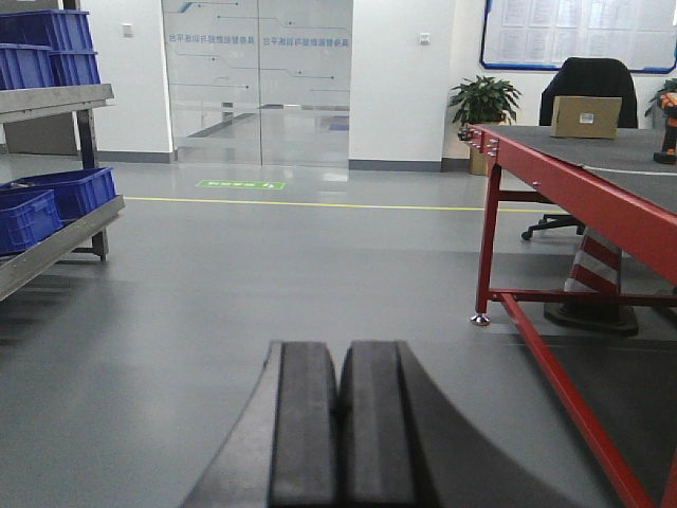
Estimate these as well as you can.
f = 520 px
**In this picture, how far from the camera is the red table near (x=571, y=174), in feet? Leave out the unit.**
4.3

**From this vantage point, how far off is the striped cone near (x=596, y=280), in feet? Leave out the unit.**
7.0

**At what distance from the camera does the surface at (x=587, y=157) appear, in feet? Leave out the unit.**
5.1

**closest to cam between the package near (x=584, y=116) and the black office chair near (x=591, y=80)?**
package

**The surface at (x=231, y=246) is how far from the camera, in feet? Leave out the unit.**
9.8

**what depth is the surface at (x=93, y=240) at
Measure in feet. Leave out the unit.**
8.9

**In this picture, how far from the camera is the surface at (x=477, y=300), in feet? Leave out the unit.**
7.1

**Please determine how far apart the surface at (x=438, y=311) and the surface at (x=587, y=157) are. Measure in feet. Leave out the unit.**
3.1

